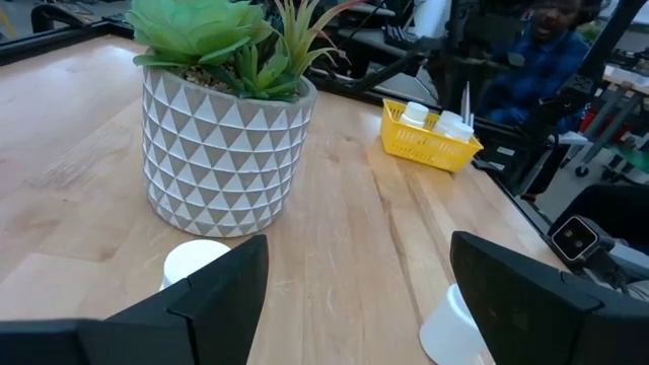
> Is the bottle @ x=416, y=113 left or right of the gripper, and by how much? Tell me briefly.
For the bottle @ x=416, y=113: 128 mm right.
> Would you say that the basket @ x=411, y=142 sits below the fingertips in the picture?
No.
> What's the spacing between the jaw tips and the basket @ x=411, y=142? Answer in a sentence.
I'd put it at 416 mm.
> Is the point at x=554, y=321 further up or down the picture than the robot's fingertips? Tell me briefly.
The point at x=554, y=321 is further down in the picture.
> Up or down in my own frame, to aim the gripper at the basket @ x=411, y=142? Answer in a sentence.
The gripper should go down.
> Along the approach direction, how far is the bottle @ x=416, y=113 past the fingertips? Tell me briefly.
The bottle @ x=416, y=113: 428 mm.
